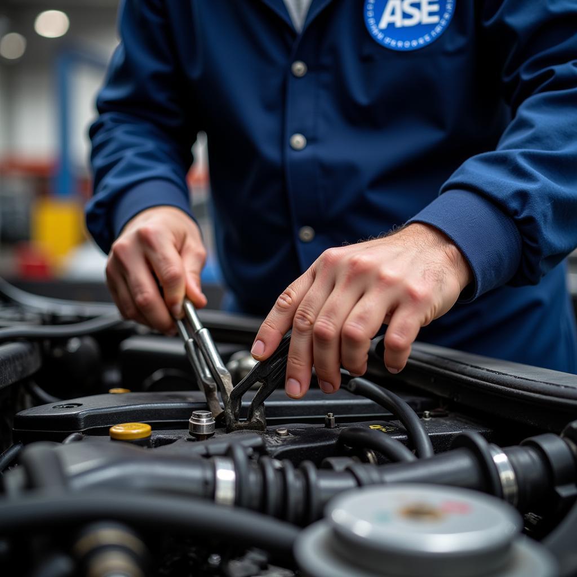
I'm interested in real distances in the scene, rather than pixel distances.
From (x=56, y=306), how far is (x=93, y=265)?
9.41 feet

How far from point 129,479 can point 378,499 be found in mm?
142

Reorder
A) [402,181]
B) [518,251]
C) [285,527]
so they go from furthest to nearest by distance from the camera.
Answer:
1. [402,181]
2. [518,251]
3. [285,527]

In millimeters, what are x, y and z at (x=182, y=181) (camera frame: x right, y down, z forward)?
(-176, -178, 1081)

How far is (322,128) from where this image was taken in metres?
0.96

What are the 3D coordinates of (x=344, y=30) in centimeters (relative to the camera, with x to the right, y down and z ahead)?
(8, -37, 93)

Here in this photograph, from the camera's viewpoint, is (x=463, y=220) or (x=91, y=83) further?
(x=91, y=83)

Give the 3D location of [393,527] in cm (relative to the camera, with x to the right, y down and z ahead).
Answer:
(5, 10, 28)

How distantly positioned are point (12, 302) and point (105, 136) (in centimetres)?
44

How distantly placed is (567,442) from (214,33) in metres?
0.80

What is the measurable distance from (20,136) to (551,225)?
42.8 feet

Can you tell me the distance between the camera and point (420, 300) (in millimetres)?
565

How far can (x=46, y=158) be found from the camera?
39.6 ft

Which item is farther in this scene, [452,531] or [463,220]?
[463,220]

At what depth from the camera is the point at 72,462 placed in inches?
14.7

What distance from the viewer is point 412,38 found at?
0.91 m

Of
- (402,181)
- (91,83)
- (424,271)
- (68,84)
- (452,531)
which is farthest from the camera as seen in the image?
(91,83)

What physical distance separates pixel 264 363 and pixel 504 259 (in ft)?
0.92

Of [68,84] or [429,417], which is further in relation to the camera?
[68,84]

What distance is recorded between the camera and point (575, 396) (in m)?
0.50

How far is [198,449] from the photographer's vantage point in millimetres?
471

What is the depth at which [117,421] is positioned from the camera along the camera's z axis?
2.04 ft

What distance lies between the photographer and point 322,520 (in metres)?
0.38
